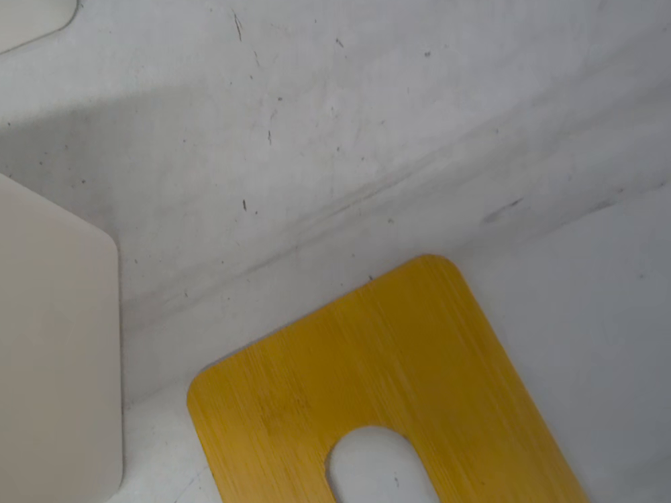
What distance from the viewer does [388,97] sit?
0.704ft

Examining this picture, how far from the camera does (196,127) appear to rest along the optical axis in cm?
22.3

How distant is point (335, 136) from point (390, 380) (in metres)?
0.104

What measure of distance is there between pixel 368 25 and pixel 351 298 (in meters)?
0.119

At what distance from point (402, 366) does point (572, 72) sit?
0.129m

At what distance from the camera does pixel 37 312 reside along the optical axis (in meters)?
0.145

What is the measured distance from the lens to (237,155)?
21.7cm

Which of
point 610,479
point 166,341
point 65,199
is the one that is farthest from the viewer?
point 65,199

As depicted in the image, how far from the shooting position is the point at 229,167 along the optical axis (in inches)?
8.51

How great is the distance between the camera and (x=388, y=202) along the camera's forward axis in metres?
0.204

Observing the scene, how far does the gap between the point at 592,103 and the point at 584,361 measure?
0.309ft

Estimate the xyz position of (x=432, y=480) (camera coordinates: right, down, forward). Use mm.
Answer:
(36, 82, 175)

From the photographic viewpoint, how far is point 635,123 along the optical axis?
20.0cm

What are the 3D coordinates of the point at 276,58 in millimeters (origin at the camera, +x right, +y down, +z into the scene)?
(-31, -87, 227)

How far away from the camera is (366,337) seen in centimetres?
19.0

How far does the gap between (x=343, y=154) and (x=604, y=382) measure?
0.130m

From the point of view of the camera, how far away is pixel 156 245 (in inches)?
8.33

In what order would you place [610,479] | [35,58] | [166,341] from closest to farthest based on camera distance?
[610,479]
[166,341]
[35,58]

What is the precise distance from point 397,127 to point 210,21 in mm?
112

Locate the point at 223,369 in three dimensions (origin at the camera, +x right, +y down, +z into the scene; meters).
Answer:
(-0.051, 0.050, 0.193)

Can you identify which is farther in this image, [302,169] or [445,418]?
[302,169]

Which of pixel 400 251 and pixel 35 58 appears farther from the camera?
pixel 35 58

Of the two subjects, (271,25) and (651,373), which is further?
(271,25)
